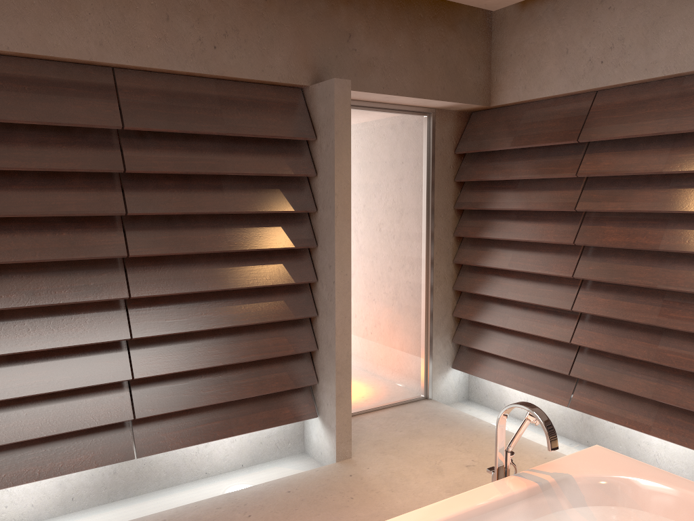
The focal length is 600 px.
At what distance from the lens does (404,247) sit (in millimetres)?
4019

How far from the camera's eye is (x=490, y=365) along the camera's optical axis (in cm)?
404

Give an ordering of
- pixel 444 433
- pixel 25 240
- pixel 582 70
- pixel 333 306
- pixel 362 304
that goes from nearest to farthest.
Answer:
1. pixel 25 240
2. pixel 333 306
3. pixel 582 70
4. pixel 444 433
5. pixel 362 304

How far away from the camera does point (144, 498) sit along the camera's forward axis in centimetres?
296

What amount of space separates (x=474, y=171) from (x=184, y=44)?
81.1 inches

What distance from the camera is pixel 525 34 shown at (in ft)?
12.1

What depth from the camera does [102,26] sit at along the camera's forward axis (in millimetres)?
2638

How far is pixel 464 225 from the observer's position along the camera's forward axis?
13.6 feet

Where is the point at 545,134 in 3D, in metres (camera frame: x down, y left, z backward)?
(-0.74, -1.17, -3.53)

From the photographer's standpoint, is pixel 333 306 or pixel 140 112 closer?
pixel 140 112

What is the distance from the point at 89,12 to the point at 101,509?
2.27 metres

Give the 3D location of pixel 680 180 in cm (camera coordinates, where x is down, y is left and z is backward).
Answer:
(-39, -163, -295)

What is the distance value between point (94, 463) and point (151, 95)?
1693 millimetres

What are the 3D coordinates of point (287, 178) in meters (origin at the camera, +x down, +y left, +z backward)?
(-0.44, 0.32, -3.21)

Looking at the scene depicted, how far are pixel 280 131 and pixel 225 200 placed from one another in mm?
457

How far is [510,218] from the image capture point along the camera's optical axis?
3847mm

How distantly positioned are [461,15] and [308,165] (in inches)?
58.3

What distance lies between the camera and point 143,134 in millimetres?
2787

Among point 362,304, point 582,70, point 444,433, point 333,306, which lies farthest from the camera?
point 362,304

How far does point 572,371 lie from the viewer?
11.3 ft

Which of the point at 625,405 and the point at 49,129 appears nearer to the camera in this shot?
the point at 49,129

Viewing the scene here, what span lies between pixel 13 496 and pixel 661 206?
3.32 meters

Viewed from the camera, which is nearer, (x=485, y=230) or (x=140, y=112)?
(x=140, y=112)
